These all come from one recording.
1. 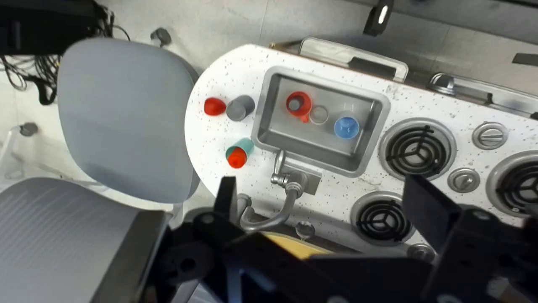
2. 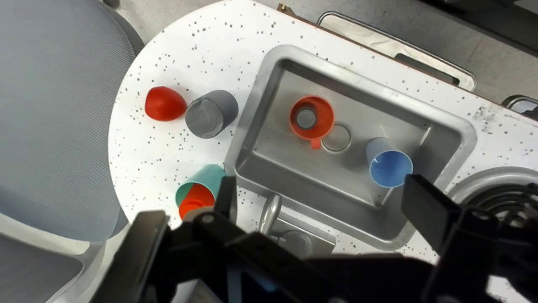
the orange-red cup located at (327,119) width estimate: 0.054 m
